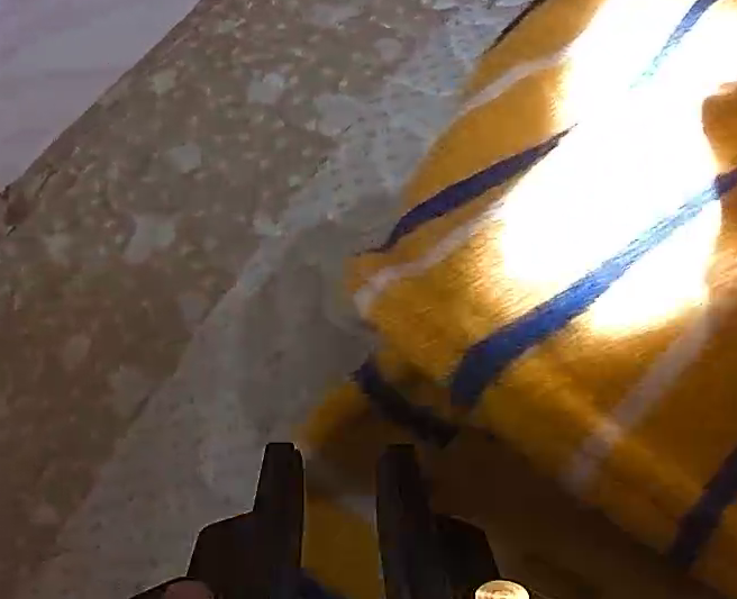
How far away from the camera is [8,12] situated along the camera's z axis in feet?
1.05

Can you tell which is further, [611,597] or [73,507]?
[73,507]

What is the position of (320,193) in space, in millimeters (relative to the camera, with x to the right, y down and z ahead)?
(-13, -28, 181)

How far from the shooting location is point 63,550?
0.15 m

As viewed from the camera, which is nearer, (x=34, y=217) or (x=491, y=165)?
(x=491, y=165)

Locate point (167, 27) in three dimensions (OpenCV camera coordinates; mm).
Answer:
(-74, -102, 236)

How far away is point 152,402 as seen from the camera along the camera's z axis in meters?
0.16

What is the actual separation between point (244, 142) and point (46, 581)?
0.13 meters

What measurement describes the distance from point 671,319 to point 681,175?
1.04 inches

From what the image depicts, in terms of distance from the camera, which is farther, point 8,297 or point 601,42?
point 8,297

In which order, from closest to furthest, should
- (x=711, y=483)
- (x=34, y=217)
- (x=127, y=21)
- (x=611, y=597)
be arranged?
(x=711, y=483)
(x=611, y=597)
(x=34, y=217)
(x=127, y=21)

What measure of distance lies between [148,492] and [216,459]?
0.062 feet

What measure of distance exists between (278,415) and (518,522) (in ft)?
0.19

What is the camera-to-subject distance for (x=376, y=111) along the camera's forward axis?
0.19 metres

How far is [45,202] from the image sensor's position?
206 millimetres

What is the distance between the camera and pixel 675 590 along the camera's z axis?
106 mm

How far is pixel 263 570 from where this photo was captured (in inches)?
3.45

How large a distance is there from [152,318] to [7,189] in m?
0.09

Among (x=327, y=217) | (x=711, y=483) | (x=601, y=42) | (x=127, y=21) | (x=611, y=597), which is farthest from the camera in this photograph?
(x=127, y=21)

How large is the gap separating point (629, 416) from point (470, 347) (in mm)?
27

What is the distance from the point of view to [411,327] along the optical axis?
0.11m

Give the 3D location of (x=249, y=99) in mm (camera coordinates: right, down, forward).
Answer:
(-36, -61, 203)

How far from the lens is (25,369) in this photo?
0.582 ft
